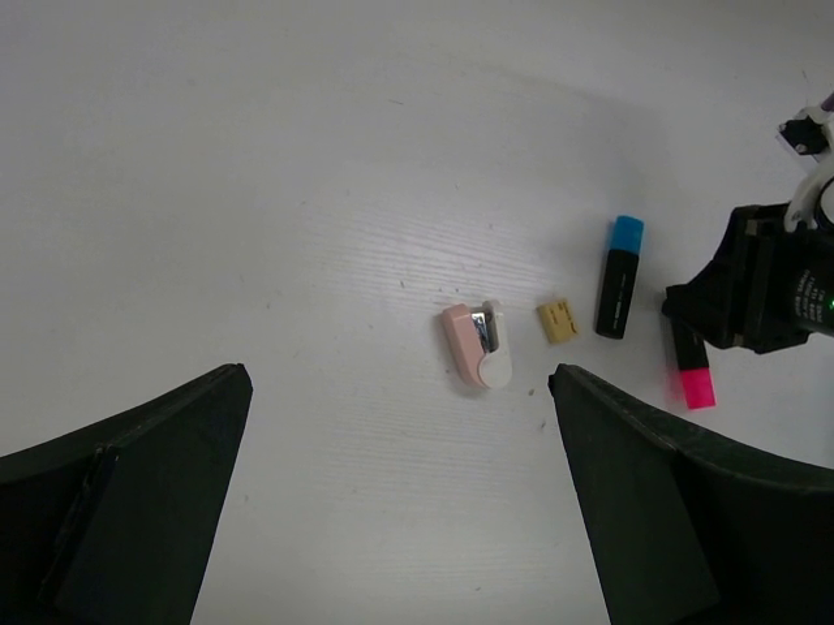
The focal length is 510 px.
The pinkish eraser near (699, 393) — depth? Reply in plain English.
Relative to the camera, the pinkish eraser near (699, 393) sits at a depth of 0.419 m.
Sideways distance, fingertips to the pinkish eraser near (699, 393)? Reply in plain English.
The lateral offset of the pinkish eraser near (699, 393) from the gripper fingertips is 0.237 m to the right.
